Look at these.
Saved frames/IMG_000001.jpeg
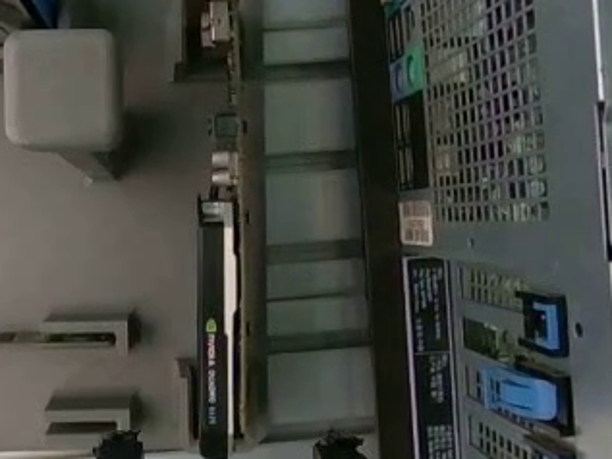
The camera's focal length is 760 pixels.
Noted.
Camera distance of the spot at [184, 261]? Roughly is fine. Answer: 33 centimetres
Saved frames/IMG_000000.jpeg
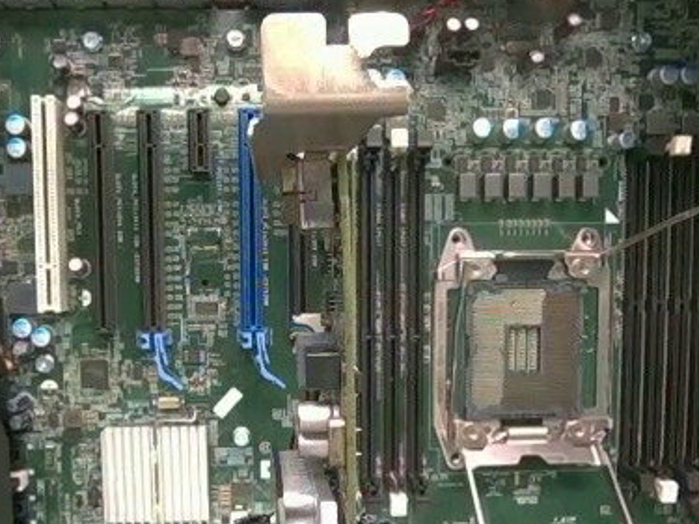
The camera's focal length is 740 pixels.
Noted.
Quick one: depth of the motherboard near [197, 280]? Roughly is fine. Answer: 30 centimetres
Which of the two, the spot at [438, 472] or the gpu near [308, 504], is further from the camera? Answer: the spot at [438, 472]
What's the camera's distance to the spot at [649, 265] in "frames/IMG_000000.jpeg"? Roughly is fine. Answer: 33 centimetres
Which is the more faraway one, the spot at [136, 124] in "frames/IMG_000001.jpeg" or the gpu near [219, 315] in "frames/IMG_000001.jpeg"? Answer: the spot at [136, 124] in "frames/IMG_000001.jpeg"
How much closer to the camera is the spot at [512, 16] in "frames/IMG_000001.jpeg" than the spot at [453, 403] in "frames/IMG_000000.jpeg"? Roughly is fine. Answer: 10 centimetres
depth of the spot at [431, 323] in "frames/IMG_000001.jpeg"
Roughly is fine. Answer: 33 centimetres
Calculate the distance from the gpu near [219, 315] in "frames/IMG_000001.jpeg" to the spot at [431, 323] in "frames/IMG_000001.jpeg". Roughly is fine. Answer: 11 centimetres
